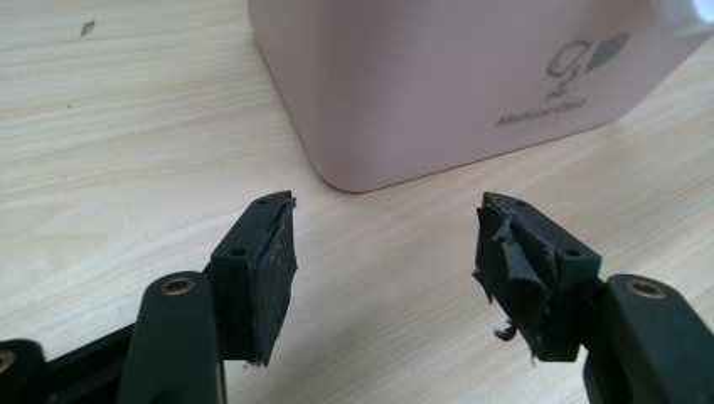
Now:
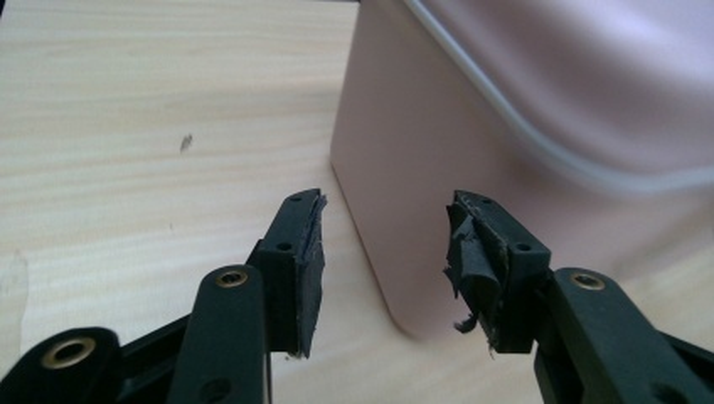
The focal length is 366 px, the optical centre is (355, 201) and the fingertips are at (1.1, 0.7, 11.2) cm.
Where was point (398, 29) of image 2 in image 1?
out of view
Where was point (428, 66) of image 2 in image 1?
out of view
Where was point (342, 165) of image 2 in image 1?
[270, 45]
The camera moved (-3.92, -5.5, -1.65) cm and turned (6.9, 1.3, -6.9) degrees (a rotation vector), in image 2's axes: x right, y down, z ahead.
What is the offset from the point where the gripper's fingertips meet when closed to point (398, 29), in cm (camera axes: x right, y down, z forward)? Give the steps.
Same point in image 1: out of view, so can't triangulate
Depth ≈ 15.9 cm
Right of the camera = (x − centre x) × depth / focal length = (398 − 355) × 15.9 / 366 = 1.9 cm
Down from the camera = (y − centre y) × depth / focal length = (29 − 201) × 15.9 / 366 = -7.5 cm
Offset = (right, down, depth) − fingertips = (1.9, -7.5, 15.9) − (1.1, 0.7, 11.2) = (0.8, -8.2, 4.7) cm
Would the fingertips close on that exact spot? no
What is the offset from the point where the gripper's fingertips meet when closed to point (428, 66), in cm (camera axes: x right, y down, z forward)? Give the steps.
Same point in image 1: out of view, so can't triangulate
Depth ≈ 13.3 cm
Right of the camera = (x − centre x) × depth / focal length = (428 − 355) × 13.3 / 366 = 2.7 cm
Down from the camera = (y − centre y) × depth / focal length = (66 − 201) × 13.3 / 366 = -4.9 cm
Offset = (right, down, depth) − fingertips = (2.7, -4.9, 13.3) − (1.1, 0.7, 11.2) = (1.6, -5.6, 2.1) cm
Would the fingertips close on that exact spot? no
